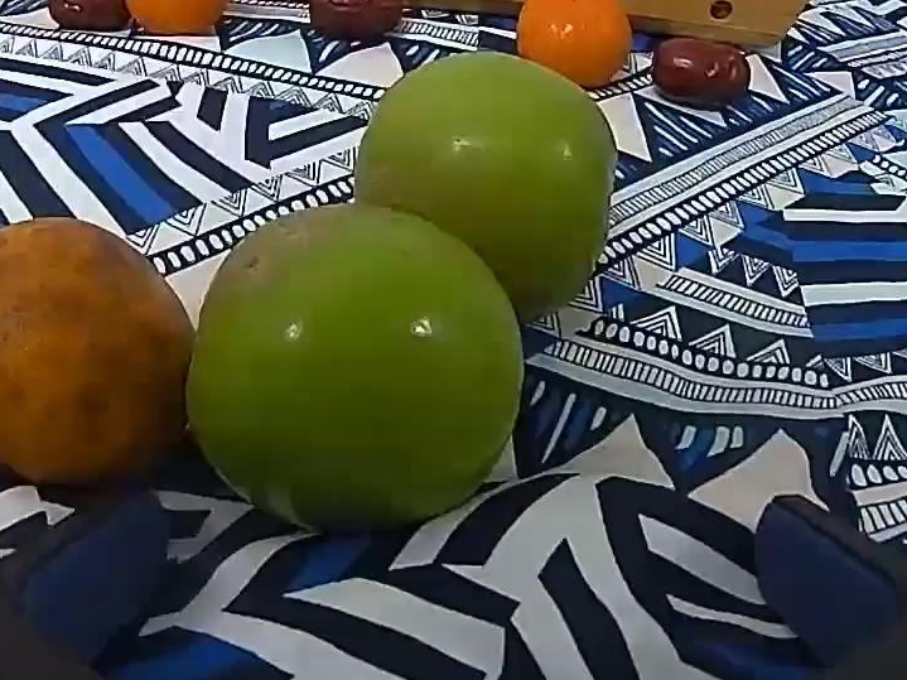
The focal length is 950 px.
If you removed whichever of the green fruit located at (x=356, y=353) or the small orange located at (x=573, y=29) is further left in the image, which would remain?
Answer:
The small orange
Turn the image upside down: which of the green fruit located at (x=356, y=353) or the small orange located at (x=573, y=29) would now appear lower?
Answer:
The small orange
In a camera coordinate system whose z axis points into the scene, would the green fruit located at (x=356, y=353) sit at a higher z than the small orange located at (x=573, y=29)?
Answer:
No
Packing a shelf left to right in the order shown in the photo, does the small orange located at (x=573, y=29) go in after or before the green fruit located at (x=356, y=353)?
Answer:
After
